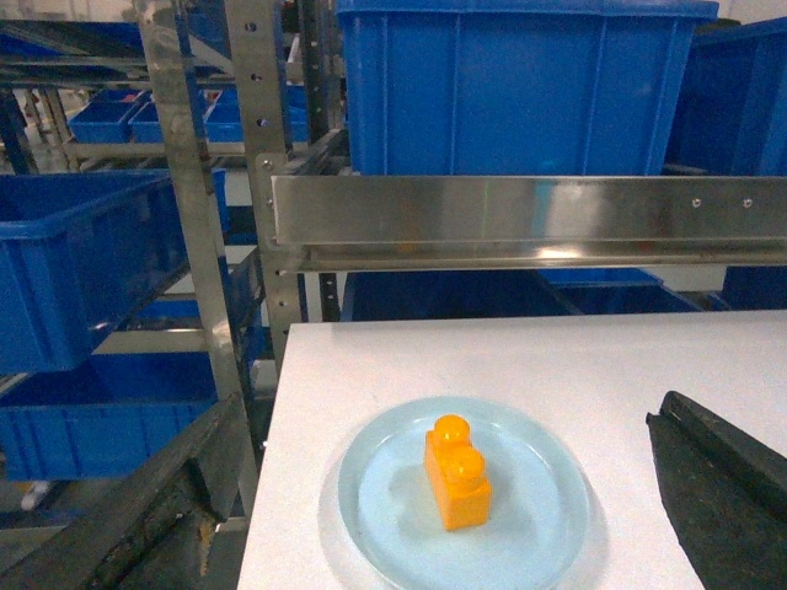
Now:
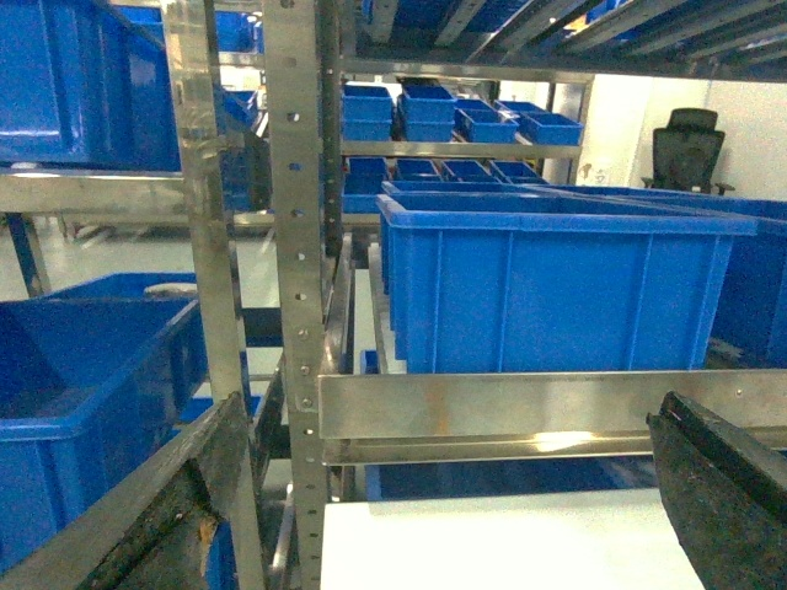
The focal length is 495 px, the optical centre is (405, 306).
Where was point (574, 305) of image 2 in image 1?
[527, 102]
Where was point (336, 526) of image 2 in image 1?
[299, 344]
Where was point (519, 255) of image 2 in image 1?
[467, 43]
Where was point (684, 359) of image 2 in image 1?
[640, 165]
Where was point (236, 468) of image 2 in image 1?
on the gripper
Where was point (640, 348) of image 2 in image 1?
[595, 152]
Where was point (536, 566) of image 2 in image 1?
[489, 365]
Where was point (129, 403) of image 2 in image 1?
[103, 237]
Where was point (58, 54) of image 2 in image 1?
out of view
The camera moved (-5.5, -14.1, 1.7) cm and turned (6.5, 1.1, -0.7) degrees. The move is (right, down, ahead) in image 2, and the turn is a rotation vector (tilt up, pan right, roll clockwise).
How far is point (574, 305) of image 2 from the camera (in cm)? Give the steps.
Match in image 1: (527, 102)
Lens distortion: small
Without the rotation = (527, 102) rotated by (-6.5, -1.1, 0.7) degrees = (515, 167)
Shift in y = 167 - 305 = -138 px
Pixels from centre = 167 - 306 = -139 px
Depth = (focal length × move down - pixels from centre × move ahead) / shift = (495 × (-14.1) - (-139) × 1.7) / (-138) = (-6979.5 - (-236.3)) / (-138) = -6743.2 / (-138) = 48.9 cm
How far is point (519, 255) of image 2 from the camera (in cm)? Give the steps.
Match in image 1: (467, 43)
Lens distortion: small
Without the rotation = (467, 43) rotated by (-6.5, -1.1, 0.7) degrees = (457, 112)
Shift in y = 112 - 255 = -143 px
Pixels from centre = 112 - 306 = -194 px
Depth = (focal length × move down - pixels from centre × move ahead) / shift = (495 × (-14.1) - (-194) × 1.7) / (-143) = (-6979.5 - (-329.8)) / (-143) = -6649.7 / (-143) = 46.5 cm
